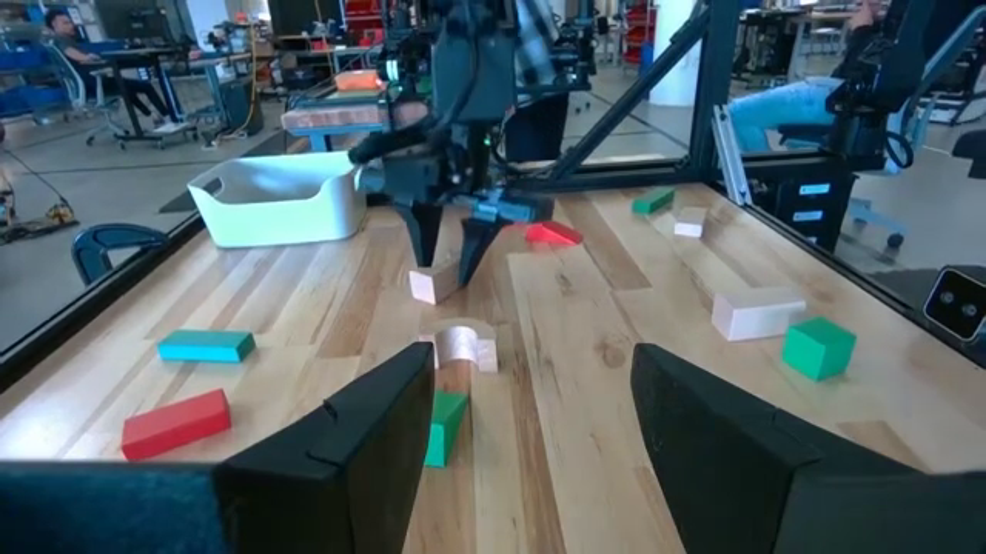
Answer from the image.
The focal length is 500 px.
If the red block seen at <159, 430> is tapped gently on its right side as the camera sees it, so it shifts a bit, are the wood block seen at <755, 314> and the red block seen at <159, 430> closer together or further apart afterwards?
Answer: Further apart.
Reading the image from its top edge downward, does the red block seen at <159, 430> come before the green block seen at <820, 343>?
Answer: No.
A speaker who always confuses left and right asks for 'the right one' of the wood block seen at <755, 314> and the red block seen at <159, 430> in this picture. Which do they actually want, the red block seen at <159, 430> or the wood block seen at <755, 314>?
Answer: The red block.
